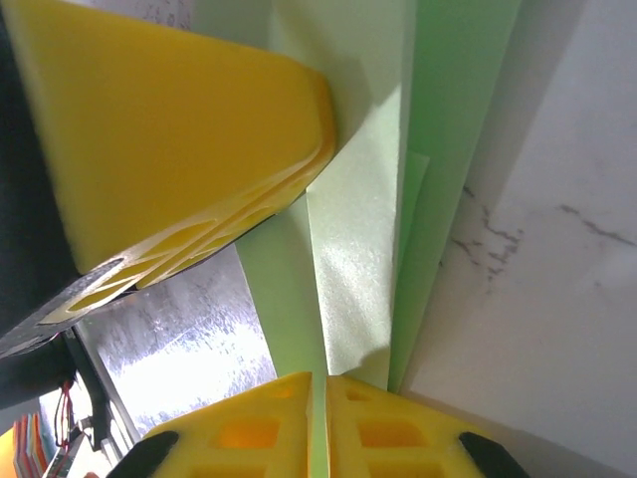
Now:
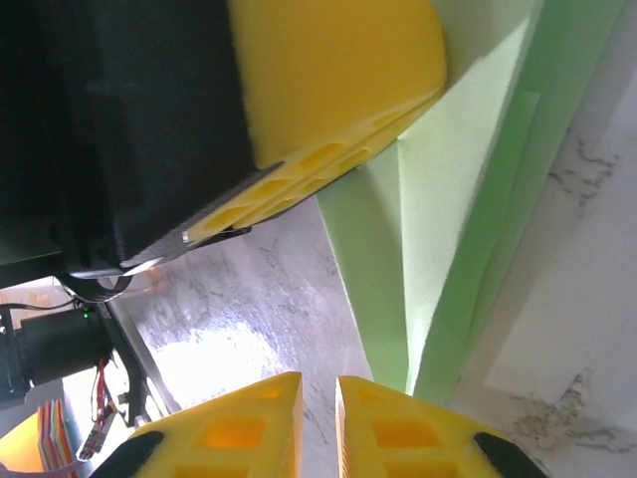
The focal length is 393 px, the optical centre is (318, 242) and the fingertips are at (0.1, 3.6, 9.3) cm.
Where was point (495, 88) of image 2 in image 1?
[384, 149]
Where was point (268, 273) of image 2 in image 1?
[205, 311]
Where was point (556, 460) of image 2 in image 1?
out of view
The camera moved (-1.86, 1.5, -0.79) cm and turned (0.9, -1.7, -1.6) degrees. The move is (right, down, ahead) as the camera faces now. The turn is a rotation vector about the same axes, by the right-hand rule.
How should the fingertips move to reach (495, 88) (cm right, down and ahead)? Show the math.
In image 1: (384, 149)
Lens distortion: small
Corrected for the turn = (384, 149) rotated by (-0.9, 1.7, 1.6) degrees = (398, 157)
Disparity in x = 398 - 495 = -97 px
Pixels from centre = 398 - 318 = 80 px
Depth = (focal length * move right - pixels from centre * move ahead) / disparity = (393 * (-1.86) - 80 * (-0.79)) / (-97) = (-730.98 - (-63.2)) / (-97) = -667.78 / (-97) = 6.9 cm
Right of the camera = (x - centre x) * depth / focal length = (495 - 318) * 6.9 / 393 = 3.1 cm
Down from the camera = (y - centre y) * depth / focal length = (88 - 242) * 6.9 / 393 = -2.7 cm
Offset = (right, down, depth) - fingertips = (3.1, -2.7, 6.9) - (0.1, 3.6, 9.3) = (3.0, -6.3, -2.4) cm
Would the fingertips close on that exact spot? no
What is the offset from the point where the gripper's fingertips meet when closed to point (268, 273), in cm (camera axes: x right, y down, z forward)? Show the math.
In image 1: (205, 311)
Lens distortion: small
Corrected for the turn = (205, 311) rotated by (-0.9, 1.7, 1.6) degrees = (215, 314)
Disparity in x = 215 - 268 = -53 px
Pixels from centre = 215 - 318 = -103 px
Depth = (focal length * move right - pixels from centre * move ahead) / disparity = (393 * (-1.86) - (-103) * (-0.79)) / (-53) = (-730.98 - 81.37) / (-53) = -812.35 / (-53) = 15.3 cm
Right of the camera = (x - centre x) * depth / focal length = (268 - 318) * 15.3 / 393 = -1.9 cm
Down from the camera = (y - centre y) * depth / focal length = (273 - 242) * 15.3 / 393 = 1.2 cm
Offset = (right, down, depth) - fingertips = (-1.9, 1.2, 15.3) - (0.1, 3.6, 9.3) = (-2.0, -2.4, 6.0) cm
Would the fingertips close on that exact spot? no
